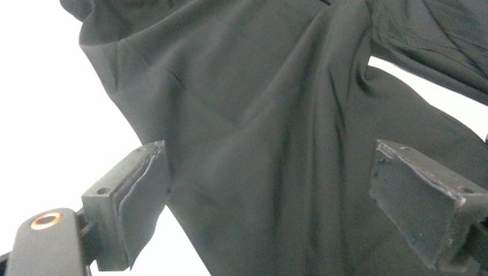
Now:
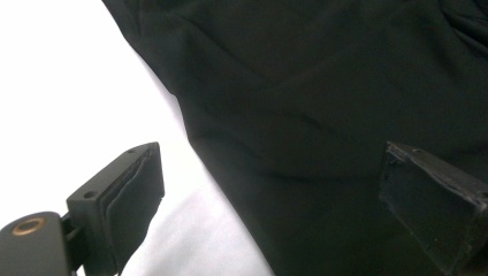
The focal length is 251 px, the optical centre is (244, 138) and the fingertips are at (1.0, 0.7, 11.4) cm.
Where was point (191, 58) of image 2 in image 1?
[168, 107]
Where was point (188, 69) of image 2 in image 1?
[165, 119]
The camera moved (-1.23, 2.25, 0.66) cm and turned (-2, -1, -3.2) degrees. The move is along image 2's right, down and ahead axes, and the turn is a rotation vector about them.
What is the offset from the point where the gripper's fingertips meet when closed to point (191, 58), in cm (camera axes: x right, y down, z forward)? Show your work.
Same point in image 1: (168, 107)
Lens distortion: small
Without the rotation = (168, 107) rotated by (2, 1, 3.2) degrees = (174, 94)
Shift in y = 94 - 58 = 36 px
Pixels from centre = 94 - 138 = -44 px
Depth = (focal length × move down - pixels from centre × move ahead) / shift = (251 × 2.25 - (-44) × 0.66) / 36 = (564.75 - (-29.04)) / 36 = 593.79 / 36 = 16.5 cm
Right of the camera = (x - centre x) × depth / focal length = (191 - 244) × 16.5 / 251 = -3.5 cm
Down from the camera = (y - centre y) × depth / focal length = (58 - 138) × 16.5 / 251 = -5.3 cm
Offset = (right, down, depth) - fingertips = (-3.5, -5.3, 16.5) - (1.0, 0.7, 11.4) = (-4.5, -6.0, 5.1) cm
Is that point where the fingertips would close? no
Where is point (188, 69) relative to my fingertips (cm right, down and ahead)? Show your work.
Same point in image 1: (165, 119)
Lens distortion: small
Without the rotation = (165, 119) rotated by (2, 1, 3.2) degrees = (171, 106)
Shift in y = 106 - 69 = 37 px
Pixels from centre = 106 - 138 = -32 px
Depth = (focal length × move down - pixels from centre × move ahead) / shift = (251 × 2.25 - (-32) × 0.66) / 37 = (564.75 - (-21.12)) / 37 = 585.87 / 37 = 15.8 cm
Right of the camera = (x - centre x) × depth / focal length = (188 - 244) × 15.8 / 251 = -3.5 cm
Down from the camera = (y - centre y) × depth / focal length = (69 - 138) × 15.8 / 251 = -4.3 cm
Offset = (right, down, depth) - fingertips = (-3.5, -4.3, 15.8) - (1.0, 0.7, 11.4) = (-4.5, -5.0, 4.4) cm
Is that point where the fingertips would close? no
